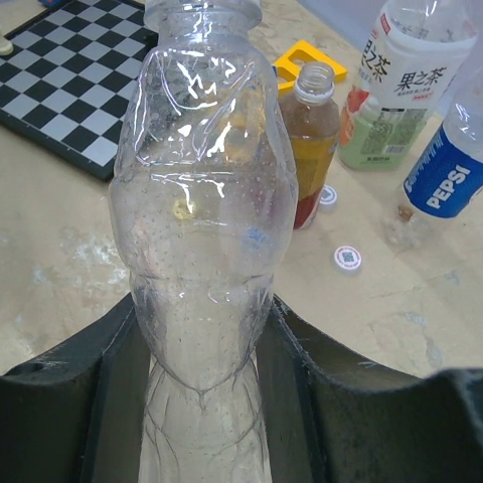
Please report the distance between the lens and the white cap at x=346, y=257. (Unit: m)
0.417 meters.
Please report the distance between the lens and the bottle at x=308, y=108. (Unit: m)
0.318 meters.
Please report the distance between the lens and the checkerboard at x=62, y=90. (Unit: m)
0.532 meters.
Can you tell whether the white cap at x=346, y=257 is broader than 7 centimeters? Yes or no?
No.
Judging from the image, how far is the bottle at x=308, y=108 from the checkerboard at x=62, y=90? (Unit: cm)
36.5 centimeters.
